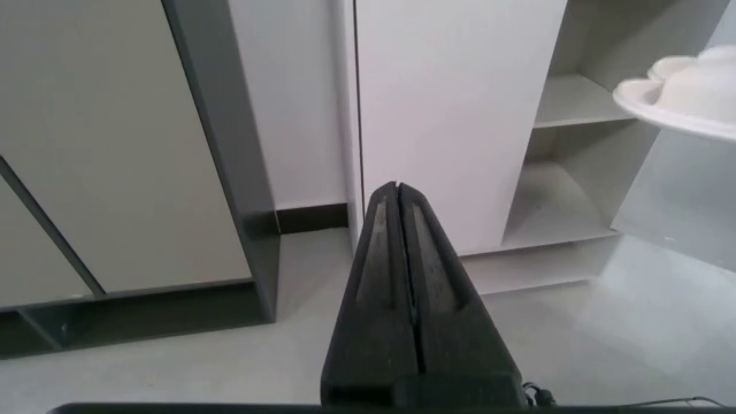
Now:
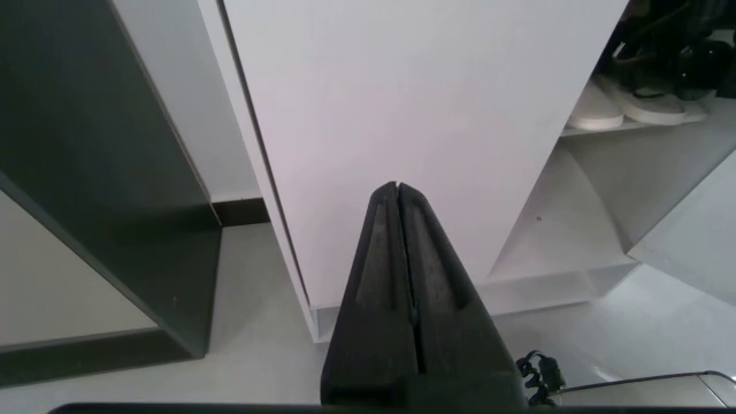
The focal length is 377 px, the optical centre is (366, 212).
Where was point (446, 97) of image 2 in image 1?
[467, 80]
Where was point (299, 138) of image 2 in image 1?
[380, 107]
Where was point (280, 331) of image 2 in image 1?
[334, 307]
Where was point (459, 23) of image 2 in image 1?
[472, 35]
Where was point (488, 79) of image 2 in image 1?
[490, 70]
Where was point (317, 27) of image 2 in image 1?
[399, 36]
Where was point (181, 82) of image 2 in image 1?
[272, 109]
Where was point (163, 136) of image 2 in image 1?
[255, 147]
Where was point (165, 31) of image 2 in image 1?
[269, 72]
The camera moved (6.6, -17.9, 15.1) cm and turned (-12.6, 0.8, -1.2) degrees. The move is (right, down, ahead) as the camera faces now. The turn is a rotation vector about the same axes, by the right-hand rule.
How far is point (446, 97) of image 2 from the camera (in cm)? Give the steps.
Match in image 1: (467, 80)
Lens distortion: small
With the camera's turn undone = (467, 80) rotated by (12.6, -0.8, 1.2) degrees = (476, -19)
Shift in y = -19 - 97 = -116 px
Pixels from centre = -19 - 212 = -231 px
Depth = (focal length · move down - pixels from centre · move ahead) / shift = (377 · (-17.9) - (-231) · 15.1) / (-116) = (-6748.3 - (-3488.1)) / (-116) = -3260.2 / (-116) = 28.1 cm
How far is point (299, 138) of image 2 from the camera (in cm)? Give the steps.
Match in image 1: (380, 107)
Lens distortion: small
With the camera's turn undone = (380, 107) rotated by (12.6, -0.8, 1.2) degrees = (379, 11)
Shift in y = 11 - 138 = -127 px
Pixels from centre = 11 - 212 = -201 px
Depth = (focal length · move down - pixels from centre · move ahead) / shift = (377 · (-17.9) - (-201) · 15.1) / (-127) = (-6748.3 - (-3035.1)) / (-127) = -3713.2 / (-127) = 29.2 cm
